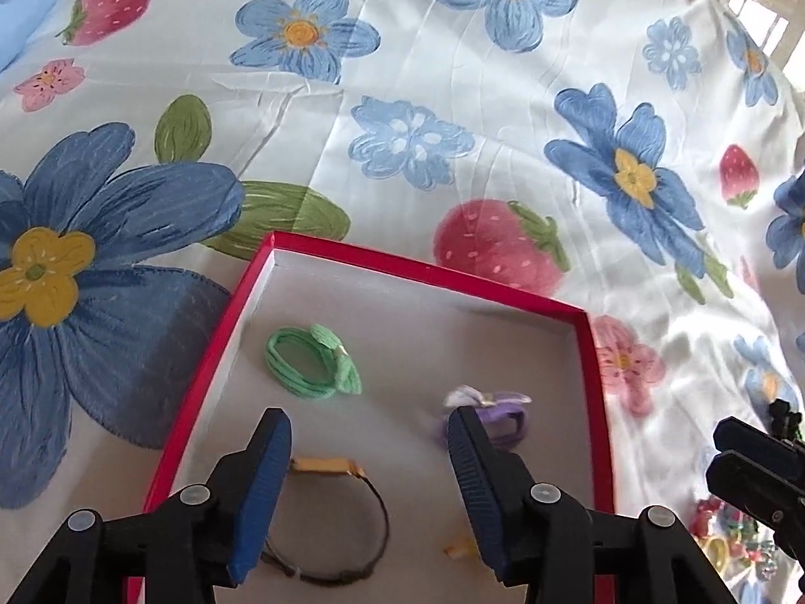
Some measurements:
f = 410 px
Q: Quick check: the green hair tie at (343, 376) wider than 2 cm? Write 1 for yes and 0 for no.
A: 1
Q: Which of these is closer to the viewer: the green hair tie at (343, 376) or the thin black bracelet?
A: the thin black bracelet
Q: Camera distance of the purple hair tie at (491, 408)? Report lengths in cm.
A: 19.8 cm
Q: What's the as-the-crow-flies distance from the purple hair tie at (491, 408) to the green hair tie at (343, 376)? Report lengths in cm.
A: 7.7 cm
